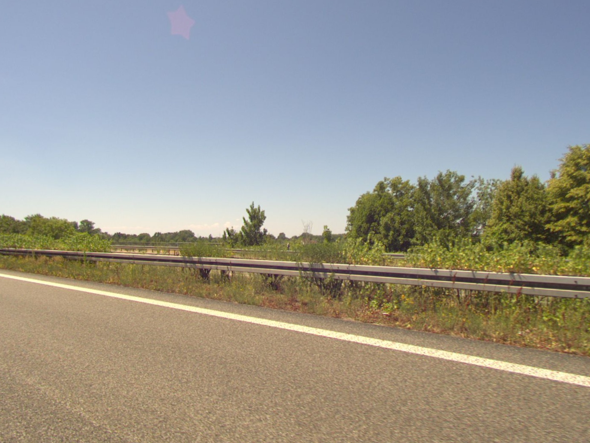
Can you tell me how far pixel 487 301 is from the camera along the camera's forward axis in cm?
751

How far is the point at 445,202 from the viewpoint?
3398 cm

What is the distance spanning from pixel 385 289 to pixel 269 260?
3146mm

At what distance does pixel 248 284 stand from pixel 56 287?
535 centimetres

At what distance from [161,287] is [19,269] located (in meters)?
10.1

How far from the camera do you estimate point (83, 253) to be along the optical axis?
15.6 meters

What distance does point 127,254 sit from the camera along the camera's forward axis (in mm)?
15209

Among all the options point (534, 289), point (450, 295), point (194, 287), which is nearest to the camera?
point (534, 289)

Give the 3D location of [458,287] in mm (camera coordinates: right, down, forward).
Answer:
(2704, 1065, 7214)

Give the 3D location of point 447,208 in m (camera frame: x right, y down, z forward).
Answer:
(11.48, -0.95, 32.91)

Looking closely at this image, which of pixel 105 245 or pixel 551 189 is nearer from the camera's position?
pixel 105 245

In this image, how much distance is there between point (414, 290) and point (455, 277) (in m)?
1.00

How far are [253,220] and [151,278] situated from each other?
34.4 metres

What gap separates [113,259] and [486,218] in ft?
95.3

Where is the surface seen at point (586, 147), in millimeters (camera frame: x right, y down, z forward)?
(17440, -4303, 26609)

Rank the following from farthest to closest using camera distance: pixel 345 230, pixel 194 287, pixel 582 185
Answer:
pixel 345 230
pixel 582 185
pixel 194 287

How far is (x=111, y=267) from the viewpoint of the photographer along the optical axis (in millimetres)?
14686

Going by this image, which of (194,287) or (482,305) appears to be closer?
(482,305)

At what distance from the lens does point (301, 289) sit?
30.8 feet

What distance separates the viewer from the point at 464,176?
118ft

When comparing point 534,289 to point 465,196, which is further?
point 465,196

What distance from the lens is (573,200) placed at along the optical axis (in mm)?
26527

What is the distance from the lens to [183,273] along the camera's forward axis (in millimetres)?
12551
